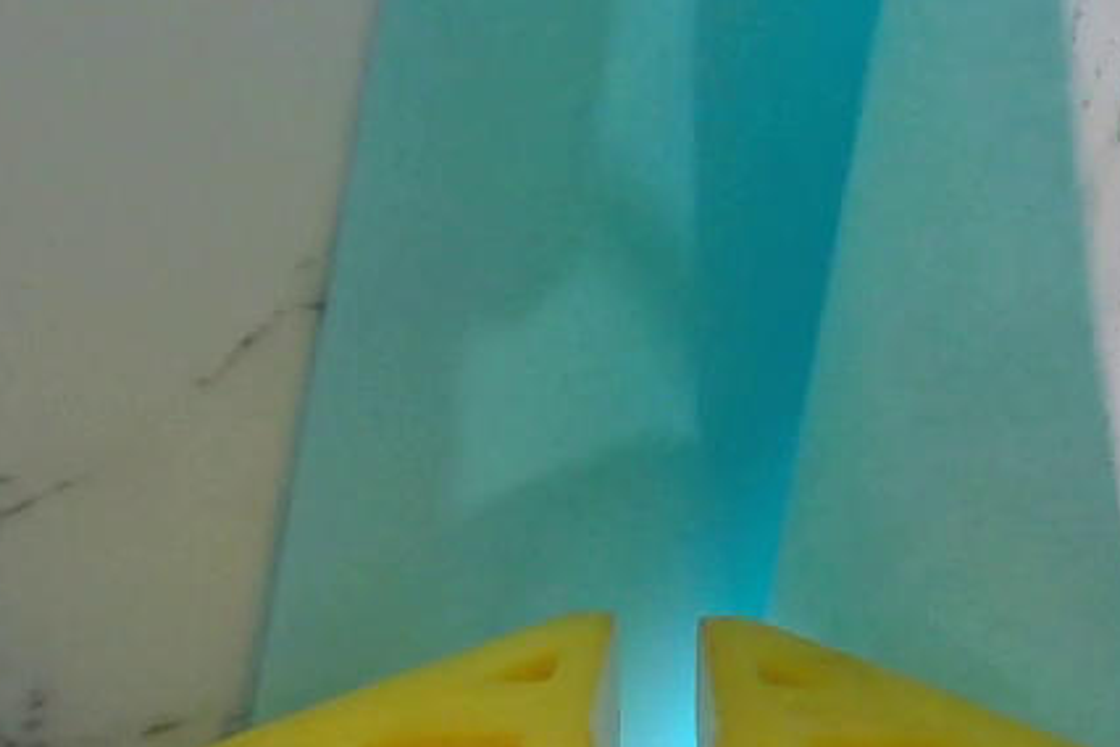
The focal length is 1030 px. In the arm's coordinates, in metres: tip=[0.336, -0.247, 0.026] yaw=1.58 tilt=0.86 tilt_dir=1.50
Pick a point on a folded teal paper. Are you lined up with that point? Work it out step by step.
Folded teal paper: pixel (600, 248)
Spot straight below the gripper: (542, 586)
Offset right in the image ≈ 0.009 m
Offset up in the image ≈ 0.034 m
Image right, in the arm's axes = (cos(yaw), sin(yaw)) = (cos(1.58), sin(1.58)) = (-0.009, 1.000)
Image up, in the arm's axes = (-sin(yaw), cos(yaw)) = (-1.000, -0.009)
Move = offset right · image right + offset up · image up = 0.009 · (-0.009, 1.000) + 0.034 · (-1.000, -0.009) = (-0.034, 0.009) m
New position = tip + move = (0.336, -0.247) + (-0.034, 0.009) = (0.302, -0.238) m
Distance to move = √((-0.034)² + 0.009²) = 0.035 m
Lined up (within 0.02 m)? 0.035 ≥ 0.02, so no
